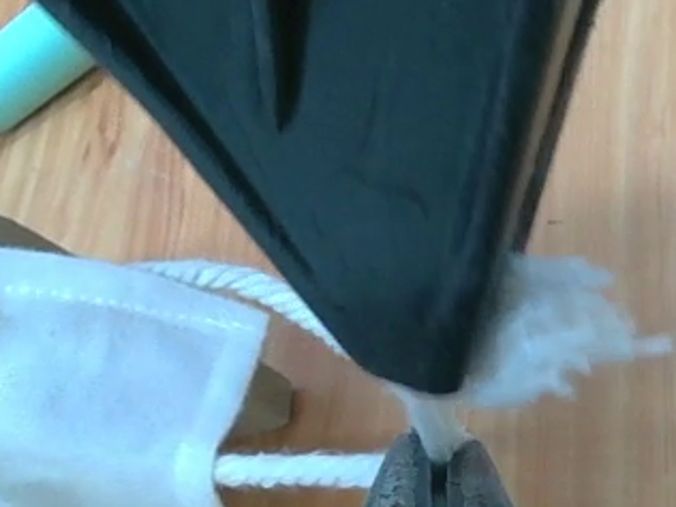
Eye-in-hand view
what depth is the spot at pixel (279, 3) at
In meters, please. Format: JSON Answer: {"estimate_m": 0.079}
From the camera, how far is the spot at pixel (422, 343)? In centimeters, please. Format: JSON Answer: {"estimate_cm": 9.6}
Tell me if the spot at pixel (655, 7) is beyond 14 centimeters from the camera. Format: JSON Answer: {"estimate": true}
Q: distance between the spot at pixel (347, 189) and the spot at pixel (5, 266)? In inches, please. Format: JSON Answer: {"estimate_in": 5.0}
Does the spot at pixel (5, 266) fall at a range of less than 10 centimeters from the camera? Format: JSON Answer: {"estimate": false}
